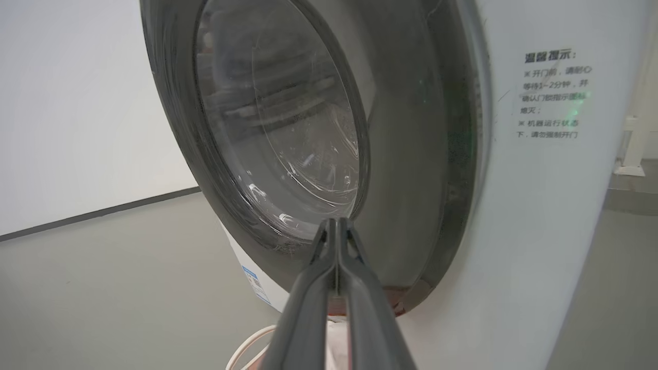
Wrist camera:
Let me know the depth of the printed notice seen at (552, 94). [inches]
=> 5.2 in.
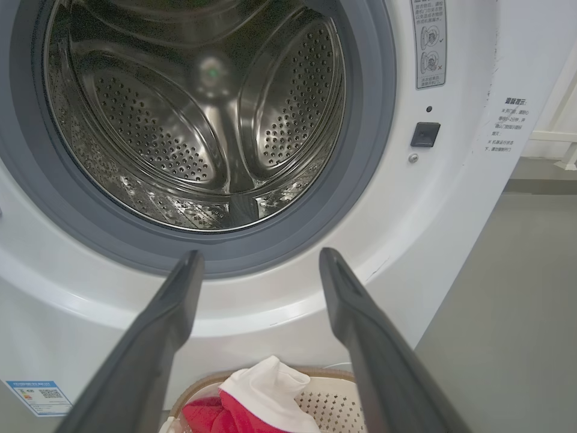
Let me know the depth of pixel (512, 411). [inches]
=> 21.7 in.
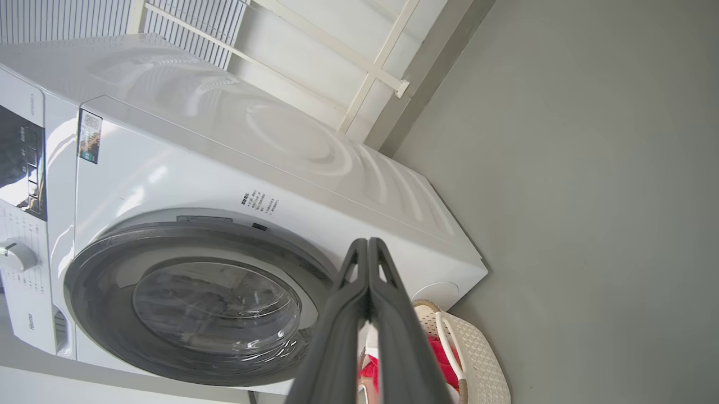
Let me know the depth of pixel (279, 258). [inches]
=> 16.7 in.
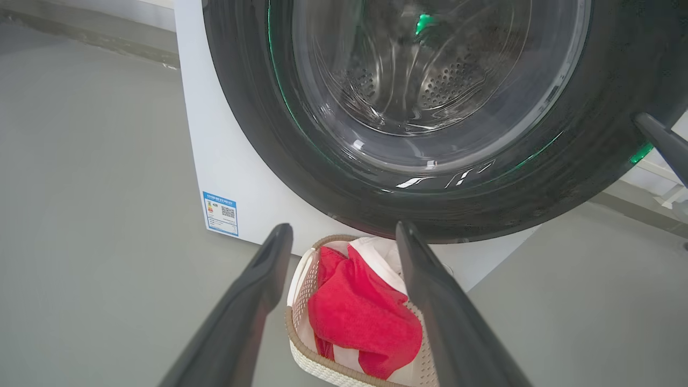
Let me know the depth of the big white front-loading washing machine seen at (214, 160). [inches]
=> 18.4 in.
